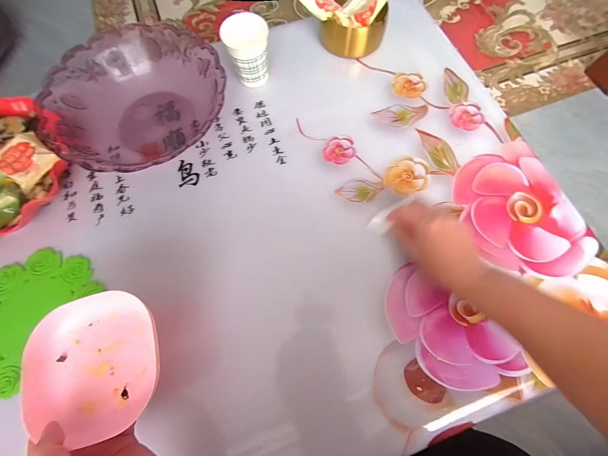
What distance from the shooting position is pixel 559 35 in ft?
3.590

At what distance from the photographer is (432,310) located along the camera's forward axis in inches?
13.64

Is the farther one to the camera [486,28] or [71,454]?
[486,28]

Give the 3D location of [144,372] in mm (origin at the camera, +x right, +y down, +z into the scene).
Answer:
(-156, 142, 258)

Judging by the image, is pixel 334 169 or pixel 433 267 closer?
pixel 433 267

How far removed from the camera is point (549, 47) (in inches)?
42.31

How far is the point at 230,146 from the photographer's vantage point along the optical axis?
16.81 inches

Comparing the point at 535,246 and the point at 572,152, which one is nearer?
the point at 535,246

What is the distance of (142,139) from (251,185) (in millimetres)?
203

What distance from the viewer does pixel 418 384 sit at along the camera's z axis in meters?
0.318

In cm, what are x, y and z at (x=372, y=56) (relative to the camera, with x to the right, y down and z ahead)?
(12.9, -32.3, 49.7)

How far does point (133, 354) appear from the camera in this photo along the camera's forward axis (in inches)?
10.36

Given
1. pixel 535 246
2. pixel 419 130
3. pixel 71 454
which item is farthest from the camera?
pixel 419 130

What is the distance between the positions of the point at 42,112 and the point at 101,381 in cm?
37.7

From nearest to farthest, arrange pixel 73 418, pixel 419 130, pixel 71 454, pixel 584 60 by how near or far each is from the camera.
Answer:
pixel 71 454, pixel 73 418, pixel 419 130, pixel 584 60

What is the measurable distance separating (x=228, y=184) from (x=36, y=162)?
0.846ft

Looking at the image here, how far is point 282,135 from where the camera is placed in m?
0.429

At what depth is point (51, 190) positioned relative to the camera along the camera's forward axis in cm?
39.0

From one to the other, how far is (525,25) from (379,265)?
4.720ft

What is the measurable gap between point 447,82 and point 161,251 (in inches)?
21.59

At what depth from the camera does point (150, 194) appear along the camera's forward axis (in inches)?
15.69

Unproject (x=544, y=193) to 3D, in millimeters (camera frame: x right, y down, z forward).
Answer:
(360, -52, 396)

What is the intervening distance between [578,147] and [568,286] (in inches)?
43.36
